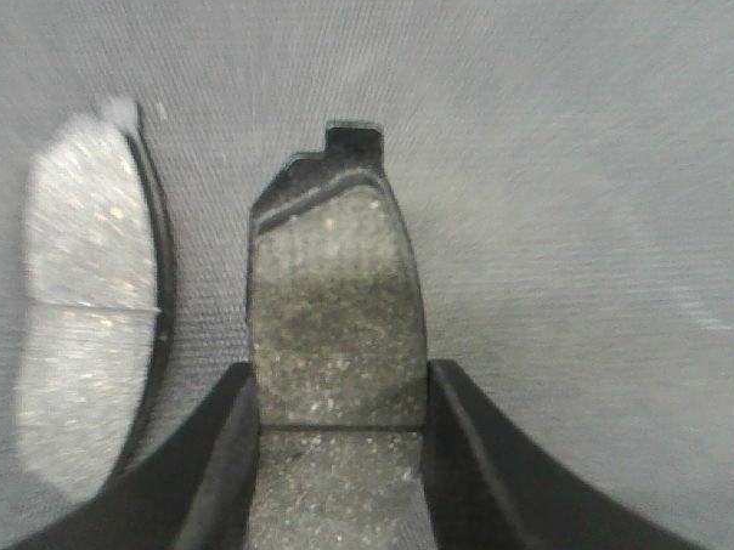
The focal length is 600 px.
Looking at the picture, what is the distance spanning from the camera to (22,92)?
0.538ft

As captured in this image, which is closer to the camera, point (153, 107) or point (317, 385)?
point (317, 385)

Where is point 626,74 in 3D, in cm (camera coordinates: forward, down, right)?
(18.2, -6.0, 7.7)

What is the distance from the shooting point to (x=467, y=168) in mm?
180

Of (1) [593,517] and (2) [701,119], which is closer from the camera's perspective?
(1) [593,517]

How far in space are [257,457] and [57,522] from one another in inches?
1.70

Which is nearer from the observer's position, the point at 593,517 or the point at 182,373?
the point at 593,517

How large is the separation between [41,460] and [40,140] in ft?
0.287

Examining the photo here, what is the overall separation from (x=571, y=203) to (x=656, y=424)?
0.246ft

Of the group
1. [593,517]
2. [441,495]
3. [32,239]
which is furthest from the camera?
[32,239]

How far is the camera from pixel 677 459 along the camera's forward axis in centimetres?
19.8

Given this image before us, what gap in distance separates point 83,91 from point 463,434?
0.464 ft

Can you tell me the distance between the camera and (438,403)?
0.109 metres

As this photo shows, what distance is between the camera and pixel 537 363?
19.0 cm

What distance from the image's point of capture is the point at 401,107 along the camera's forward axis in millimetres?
176

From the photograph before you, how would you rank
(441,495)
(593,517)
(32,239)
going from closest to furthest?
(593,517)
(441,495)
(32,239)

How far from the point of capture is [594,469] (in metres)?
0.196

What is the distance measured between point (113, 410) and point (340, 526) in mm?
78

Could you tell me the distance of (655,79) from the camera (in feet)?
0.602

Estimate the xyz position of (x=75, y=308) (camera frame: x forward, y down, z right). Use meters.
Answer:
(0.160, 0.009, -0.078)

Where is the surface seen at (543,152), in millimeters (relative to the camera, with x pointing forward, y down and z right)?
(182, -37, 53)

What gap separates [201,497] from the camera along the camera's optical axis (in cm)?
7.4

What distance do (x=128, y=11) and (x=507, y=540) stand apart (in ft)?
0.536
